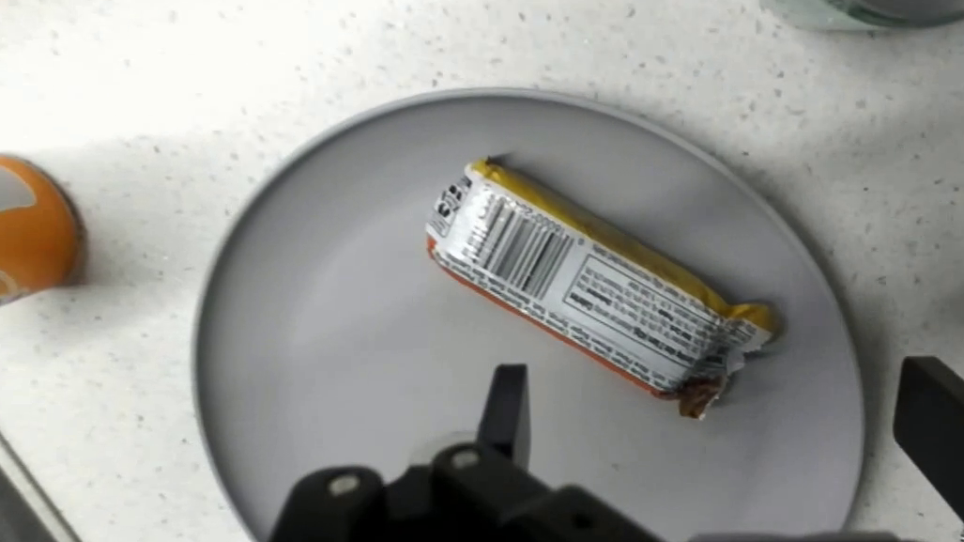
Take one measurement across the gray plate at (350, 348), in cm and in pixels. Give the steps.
True size ≈ 24.3 cm
Edge pixels: (201, 314), (842, 317)
Size in pixels = √((842 − 201)² + (317 − 314)²) = 641 px
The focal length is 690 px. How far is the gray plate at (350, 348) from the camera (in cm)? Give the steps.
Depth = focal length × true size / size in pixels = 690 × 24.3 / 641 = 26.2 cm
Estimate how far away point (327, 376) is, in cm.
28.5
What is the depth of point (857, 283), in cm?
25.0
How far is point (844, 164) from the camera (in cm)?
23.6
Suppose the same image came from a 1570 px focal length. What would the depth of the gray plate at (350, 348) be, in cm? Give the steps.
Depth = focal length × true size / size in pixels = 1570 × 24.3 / 641 = 59.5 cm
